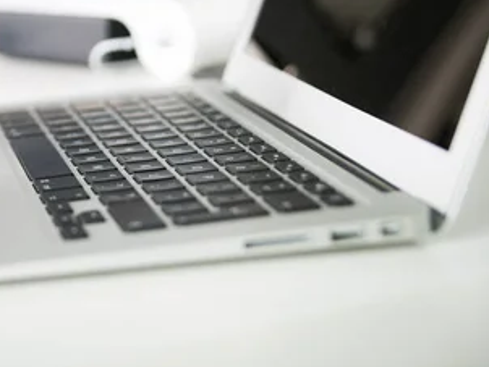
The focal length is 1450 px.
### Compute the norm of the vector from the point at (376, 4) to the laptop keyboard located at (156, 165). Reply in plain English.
Somewhere around 0.123 metres.

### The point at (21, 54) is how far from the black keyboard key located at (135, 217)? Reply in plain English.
approx 0.360 metres

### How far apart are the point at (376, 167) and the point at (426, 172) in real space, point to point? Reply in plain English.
My estimate is 0.031 metres.

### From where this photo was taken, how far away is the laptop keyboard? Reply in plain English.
Approximately 0.577 metres.

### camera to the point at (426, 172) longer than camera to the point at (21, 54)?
no

